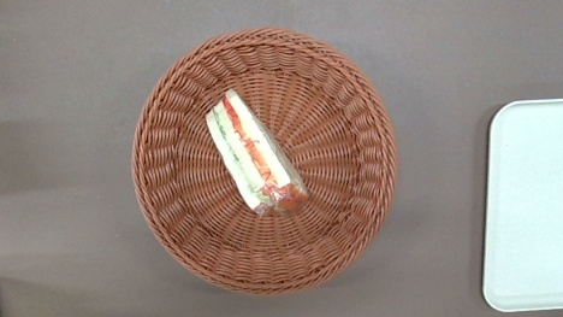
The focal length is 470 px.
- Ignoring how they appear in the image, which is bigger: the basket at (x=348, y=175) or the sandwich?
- the basket
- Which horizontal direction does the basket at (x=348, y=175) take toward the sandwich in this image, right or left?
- left
